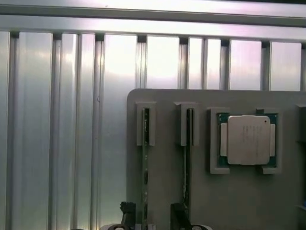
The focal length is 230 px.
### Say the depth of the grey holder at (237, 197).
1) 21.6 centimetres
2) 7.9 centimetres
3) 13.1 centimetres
1)

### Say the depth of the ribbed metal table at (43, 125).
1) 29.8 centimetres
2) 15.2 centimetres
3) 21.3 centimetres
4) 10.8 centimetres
3)

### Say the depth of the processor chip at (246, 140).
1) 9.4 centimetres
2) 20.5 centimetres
2)

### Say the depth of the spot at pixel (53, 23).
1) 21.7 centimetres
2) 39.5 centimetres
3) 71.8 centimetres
1)

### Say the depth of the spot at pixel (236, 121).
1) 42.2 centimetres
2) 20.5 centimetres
2)

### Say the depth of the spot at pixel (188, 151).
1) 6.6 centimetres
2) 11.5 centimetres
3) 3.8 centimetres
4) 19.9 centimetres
4)

